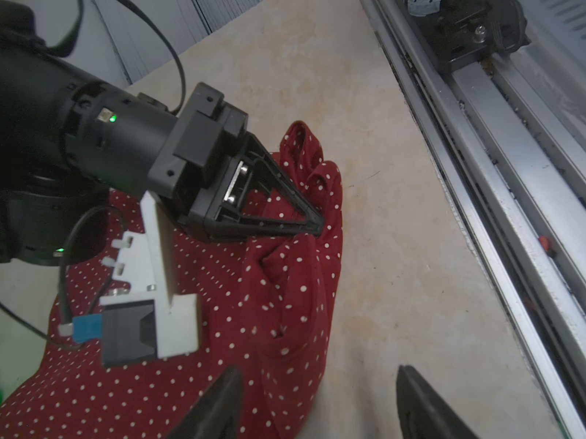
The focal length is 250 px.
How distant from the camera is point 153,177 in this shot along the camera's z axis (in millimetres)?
131

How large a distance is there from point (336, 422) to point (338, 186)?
0.142 metres

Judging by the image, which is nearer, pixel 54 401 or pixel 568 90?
pixel 568 90

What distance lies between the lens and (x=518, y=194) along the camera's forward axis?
0.499 feet

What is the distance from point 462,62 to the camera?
7.87 inches

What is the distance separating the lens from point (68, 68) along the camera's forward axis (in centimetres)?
15.3

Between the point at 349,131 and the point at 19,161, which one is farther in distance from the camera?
the point at 349,131

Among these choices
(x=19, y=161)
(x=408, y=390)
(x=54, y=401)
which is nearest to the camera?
(x=408, y=390)

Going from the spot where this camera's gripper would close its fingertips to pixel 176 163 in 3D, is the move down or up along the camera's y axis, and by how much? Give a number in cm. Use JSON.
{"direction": "up", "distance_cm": 8.0}

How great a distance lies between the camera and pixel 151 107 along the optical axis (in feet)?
0.523

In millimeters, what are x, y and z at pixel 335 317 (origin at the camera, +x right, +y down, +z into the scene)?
(30, 64, 168)

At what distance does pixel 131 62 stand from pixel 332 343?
626 millimetres

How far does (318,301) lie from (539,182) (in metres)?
0.159

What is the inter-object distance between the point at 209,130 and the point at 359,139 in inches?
5.27

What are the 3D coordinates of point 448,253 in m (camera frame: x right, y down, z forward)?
(0.103, 0.021, 0.154)

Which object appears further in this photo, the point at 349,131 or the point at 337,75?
the point at 337,75

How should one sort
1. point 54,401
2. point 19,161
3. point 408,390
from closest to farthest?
1. point 408,390
2. point 19,161
3. point 54,401

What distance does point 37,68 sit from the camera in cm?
14.5

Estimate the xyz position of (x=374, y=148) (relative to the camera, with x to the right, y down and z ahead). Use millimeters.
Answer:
(72, -58, 212)

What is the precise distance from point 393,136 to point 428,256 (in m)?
0.103

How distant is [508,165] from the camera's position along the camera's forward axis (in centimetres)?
15.8

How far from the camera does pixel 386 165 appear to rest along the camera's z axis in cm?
20.0

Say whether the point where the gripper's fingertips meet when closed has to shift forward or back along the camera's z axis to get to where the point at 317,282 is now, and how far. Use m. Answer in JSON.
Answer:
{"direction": "forward", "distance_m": 0.037}

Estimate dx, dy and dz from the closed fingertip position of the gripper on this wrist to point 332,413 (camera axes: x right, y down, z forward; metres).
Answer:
(0.018, 0.058, 0.052)

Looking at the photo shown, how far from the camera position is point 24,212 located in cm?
16.1

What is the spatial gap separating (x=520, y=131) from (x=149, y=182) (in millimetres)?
239

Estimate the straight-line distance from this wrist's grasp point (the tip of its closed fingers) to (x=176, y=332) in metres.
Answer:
0.082
